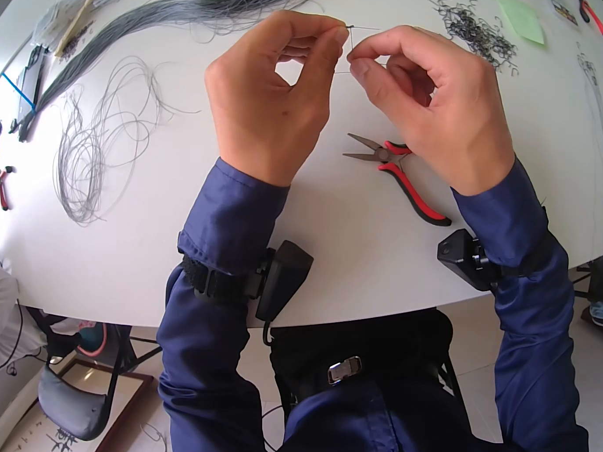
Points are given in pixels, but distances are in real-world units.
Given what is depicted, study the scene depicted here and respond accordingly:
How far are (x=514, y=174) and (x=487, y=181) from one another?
0.082ft

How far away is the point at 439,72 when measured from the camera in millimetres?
111

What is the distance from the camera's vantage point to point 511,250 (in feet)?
0.490

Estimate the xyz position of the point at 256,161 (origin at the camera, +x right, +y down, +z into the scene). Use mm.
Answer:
(-26, -37, 149)

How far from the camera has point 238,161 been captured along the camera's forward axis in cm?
15.2

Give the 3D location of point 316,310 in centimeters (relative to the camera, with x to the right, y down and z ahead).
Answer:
(1.4, 8.2, 25.1)

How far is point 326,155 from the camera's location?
22.6 cm

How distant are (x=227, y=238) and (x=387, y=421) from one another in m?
0.239

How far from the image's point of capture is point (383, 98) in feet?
0.467

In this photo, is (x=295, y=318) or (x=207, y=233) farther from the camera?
(x=295, y=318)

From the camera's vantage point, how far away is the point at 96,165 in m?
0.249

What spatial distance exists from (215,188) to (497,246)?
0.203 meters

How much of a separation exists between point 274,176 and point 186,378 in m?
0.191

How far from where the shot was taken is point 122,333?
703 mm

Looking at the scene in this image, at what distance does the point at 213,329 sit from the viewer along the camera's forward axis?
0.200m

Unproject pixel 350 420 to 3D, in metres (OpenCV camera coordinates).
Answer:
(0.050, 0.214, 0.235)

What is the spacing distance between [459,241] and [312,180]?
5.41 inches

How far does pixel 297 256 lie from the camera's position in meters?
0.208

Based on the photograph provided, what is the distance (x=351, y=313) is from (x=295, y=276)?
0.082m
